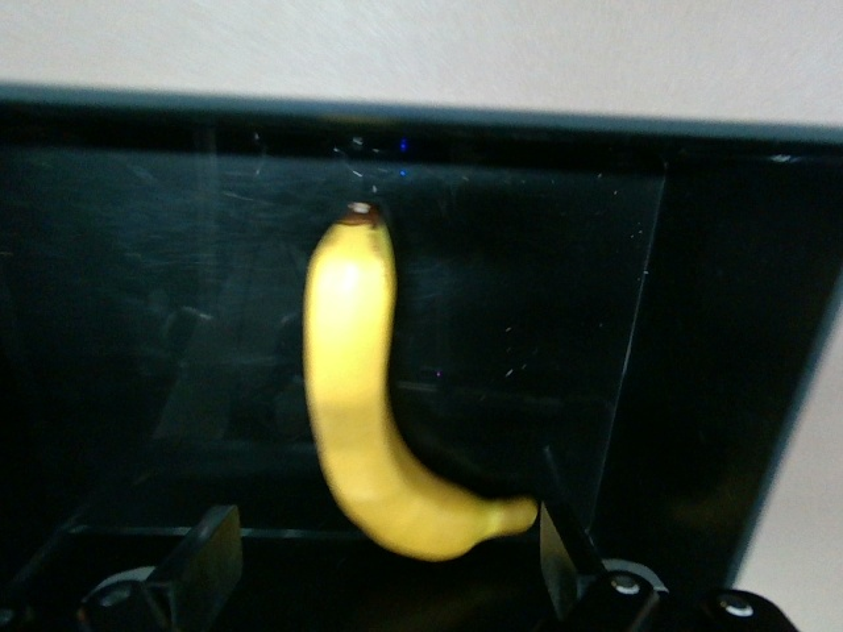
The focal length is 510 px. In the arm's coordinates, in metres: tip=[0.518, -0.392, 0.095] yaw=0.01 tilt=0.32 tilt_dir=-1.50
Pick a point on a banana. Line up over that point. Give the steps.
Banana: at (362, 408)
Where the gripper would land: (400, 370)
Offset right in the picture ≈ -0.016 m
Offset up in the picture ≈ -0.001 m
Picture right, in the arm's axes = (cos(yaw), sin(yaw)) = (cos(0.01), sin(0.01)) = (1.000, 0.010)
Picture up, in the arm's axes = (-sin(yaw), cos(yaw)) = (-0.010, 1.000)
Move = offset right × picture right + offset up × picture up = -0.016 × (1.000, 0.010) + (-0.001) × (-0.010, 1.000) = (-0.016, -0.001) m
Target = tip + move = (0.518, -0.392) + (-0.016, -0.001) = (0.502, -0.393) m
Distance to move = √((-0.016)² + (-0.001)²) = 0.016 m
Lined up before moving (within 0.02 m)? 0.016 < 0.02, so yes
